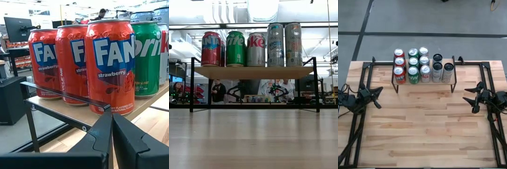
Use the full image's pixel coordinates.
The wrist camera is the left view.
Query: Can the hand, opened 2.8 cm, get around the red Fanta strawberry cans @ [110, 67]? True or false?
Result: False
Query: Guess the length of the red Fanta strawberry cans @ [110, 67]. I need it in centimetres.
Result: Best guess, 10.0 cm.
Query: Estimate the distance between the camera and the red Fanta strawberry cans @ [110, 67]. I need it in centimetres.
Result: That's 18.9 cm.
